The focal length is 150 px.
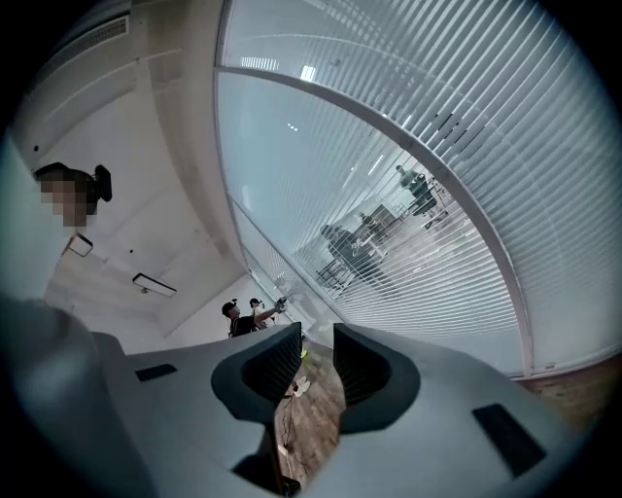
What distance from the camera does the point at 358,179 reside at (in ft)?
1.34

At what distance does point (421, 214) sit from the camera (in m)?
0.34

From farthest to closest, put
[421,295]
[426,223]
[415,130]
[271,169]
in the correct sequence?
[271,169] → [421,295] → [426,223] → [415,130]

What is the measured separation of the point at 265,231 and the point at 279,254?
0.23m

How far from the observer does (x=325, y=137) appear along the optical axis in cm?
38.4

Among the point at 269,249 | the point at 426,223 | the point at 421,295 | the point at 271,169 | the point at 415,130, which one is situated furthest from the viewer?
the point at 269,249

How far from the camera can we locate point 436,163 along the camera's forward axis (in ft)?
0.77

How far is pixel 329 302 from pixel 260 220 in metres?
0.83

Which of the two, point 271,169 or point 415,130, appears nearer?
point 415,130

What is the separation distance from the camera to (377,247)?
507 millimetres

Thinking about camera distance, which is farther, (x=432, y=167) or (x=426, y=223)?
(x=426, y=223)

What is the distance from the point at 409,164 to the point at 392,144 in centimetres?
6.4

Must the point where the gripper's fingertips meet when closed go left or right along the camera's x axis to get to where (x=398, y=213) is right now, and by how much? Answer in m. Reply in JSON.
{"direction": "right", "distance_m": 0.253}

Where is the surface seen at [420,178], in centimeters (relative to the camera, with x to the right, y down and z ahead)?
(25.5, -16.6, 28.6)

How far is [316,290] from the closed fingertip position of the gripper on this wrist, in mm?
1042

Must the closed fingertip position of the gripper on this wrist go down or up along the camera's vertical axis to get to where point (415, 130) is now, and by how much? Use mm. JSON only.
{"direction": "up", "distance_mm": 303}

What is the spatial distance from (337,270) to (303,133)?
635mm

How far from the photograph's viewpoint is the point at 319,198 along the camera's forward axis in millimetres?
563

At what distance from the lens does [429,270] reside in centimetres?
40.3

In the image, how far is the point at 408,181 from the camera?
31.2 cm

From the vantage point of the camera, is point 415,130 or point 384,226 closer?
point 415,130

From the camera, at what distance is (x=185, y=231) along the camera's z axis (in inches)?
74.75

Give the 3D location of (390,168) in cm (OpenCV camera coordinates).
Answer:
(19.7, -20.3, 32.5)

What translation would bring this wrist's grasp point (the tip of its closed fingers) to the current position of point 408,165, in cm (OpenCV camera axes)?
(23.4, -24.9, 18.2)

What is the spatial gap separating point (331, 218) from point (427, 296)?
475 mm

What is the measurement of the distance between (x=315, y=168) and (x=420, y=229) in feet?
1.28

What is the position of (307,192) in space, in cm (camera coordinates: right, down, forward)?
(-2.4, -23.0, 58.1)
